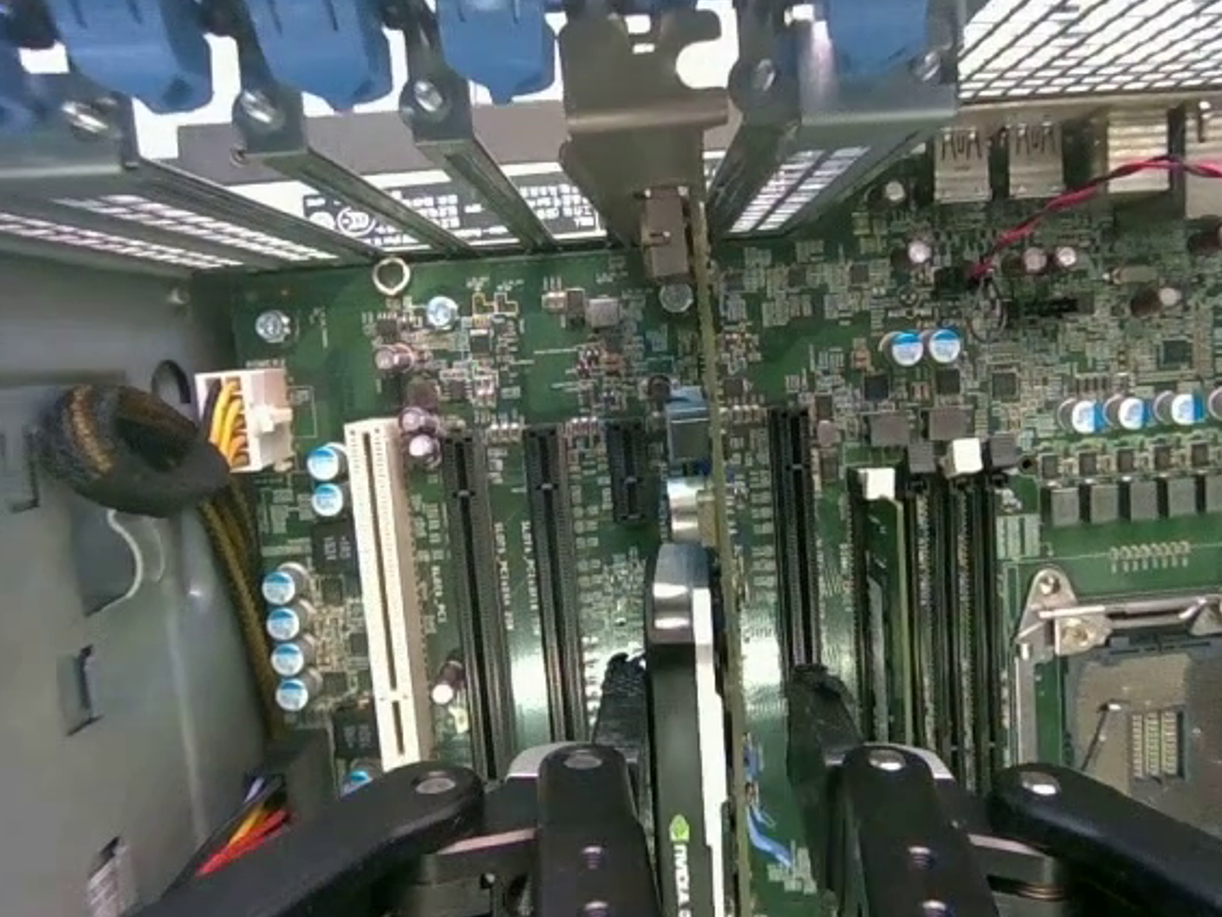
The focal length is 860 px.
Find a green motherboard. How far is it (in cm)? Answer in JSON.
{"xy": [1008, 311], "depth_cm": 21.7}
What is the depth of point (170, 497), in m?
0.159
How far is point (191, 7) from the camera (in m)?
0.093
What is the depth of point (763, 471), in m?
0.218
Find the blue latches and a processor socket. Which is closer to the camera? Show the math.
Blue latches: pixel (499, 11), depth: about 9.0 cm
Processor socket: pixel (1158, 701), depth: about 22.8 cm
Depths: 9.0 < 22.8
Answer: blue latches
